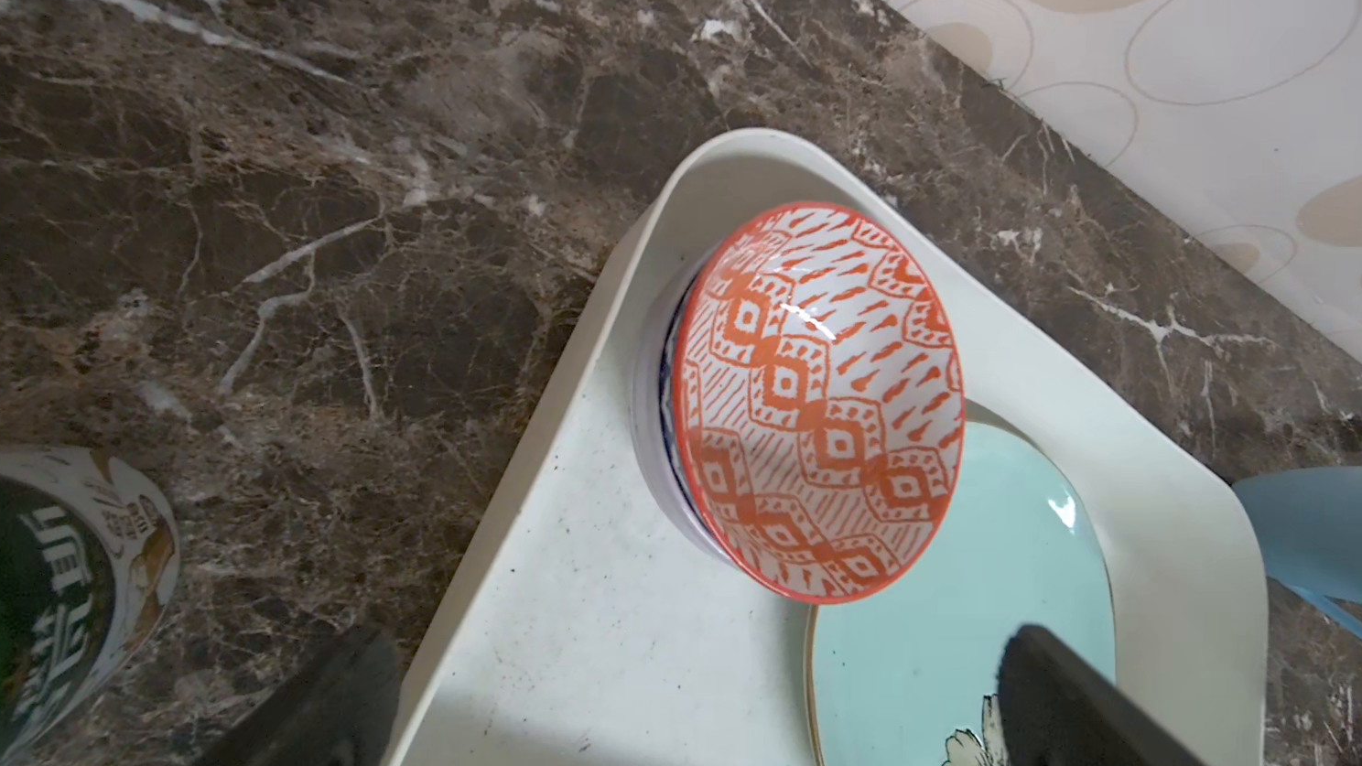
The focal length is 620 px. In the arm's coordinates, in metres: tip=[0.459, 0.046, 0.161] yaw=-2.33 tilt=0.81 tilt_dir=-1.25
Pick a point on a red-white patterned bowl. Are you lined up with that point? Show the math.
Red-white patterned bowl: at (819, 400)
Going straight down, the gripper lands at: (508, 552)
Error right in the picture ≈ 0.106 m
Error up in the picture ≈ 0.051 m
Picture right, in the arm's axes = (cos(yaw), sin(yaw)) = (cos(-2.33), sin(-2.33)) = (-0.688, -0.725)
Picture up, in the arm's axes = (-sin(yaw), cos(yaw)) = (0.725, -0.688)
Move = error right · picture right + error up · picture up = 0.106 · (-0.688, -0.725) + 0.051 · (0.725, -0.688) = (-0.036, -0.112) m
Target = tip + move = (0.459, 0.046) + (-0.036, -0.112) = (0.423, -0.066) m
Length of the move = √((-0.036)² + (-0.112)²) = 0.118 m
Lined up (within 0.02 m)? 0.118 ≥ 0.02, so no
